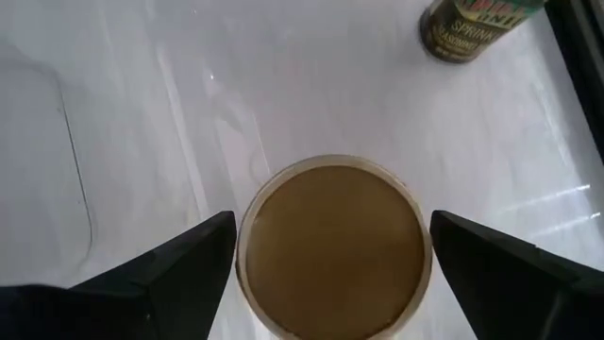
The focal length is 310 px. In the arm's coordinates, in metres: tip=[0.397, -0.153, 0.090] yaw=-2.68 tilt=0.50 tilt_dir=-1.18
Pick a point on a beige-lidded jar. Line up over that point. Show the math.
Beige-lidded jar: pixel (332, 247)
Where the gripper would land: (334, 223)
Error right in the picture ≈ -0.002 m
Error up in the picture ≈ -0.007 m
Picture right, in the arm's axes = (cos(yaw), sin(yaw)) = (cos(-2.68), sin(-2.68)) = (-0.895, -0.445)
Picture up, in the arm's axes = (-sin(yaw), cos(yaw)) = (0.445, -0.895)
Move = error right × picture right + error up × picture up = -0.002 × (-0.895, -0.445) + (-0.007) × (0.445, -0.895) = (-0.001, 0.007) m
Target = tip + move = (0.397, -0.153) + (-0.001, 0.007) = (0.396, -0.146) m
Distance to move = √((-0.001)² + 0.007²) = 0.007 m
Already lined up (within 0.02 m)? 0.007 < 0.02, so yes
